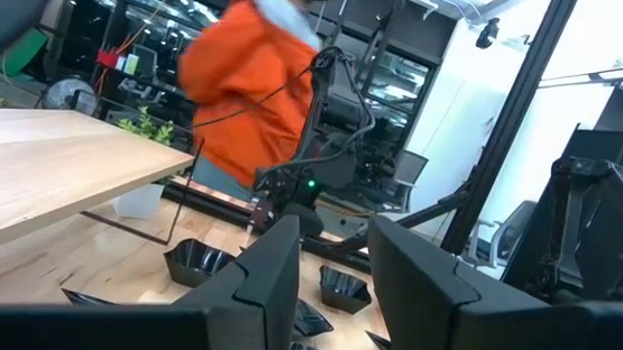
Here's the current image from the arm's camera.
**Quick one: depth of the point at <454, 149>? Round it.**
Looks like 421 cm.

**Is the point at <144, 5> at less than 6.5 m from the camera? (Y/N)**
Y.

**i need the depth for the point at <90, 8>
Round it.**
It's 422 cm away.

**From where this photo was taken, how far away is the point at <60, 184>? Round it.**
Approximately 28 cm.

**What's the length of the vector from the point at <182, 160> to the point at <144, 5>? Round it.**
My estimate is 457 cm.

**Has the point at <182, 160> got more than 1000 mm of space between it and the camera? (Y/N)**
N.

